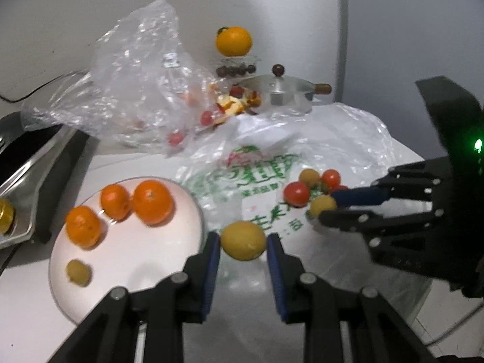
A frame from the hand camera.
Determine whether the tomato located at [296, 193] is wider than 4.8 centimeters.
No.
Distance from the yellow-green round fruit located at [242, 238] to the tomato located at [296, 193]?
12.0 centimeters.
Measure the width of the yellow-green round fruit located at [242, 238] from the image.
2.6 centimeters.
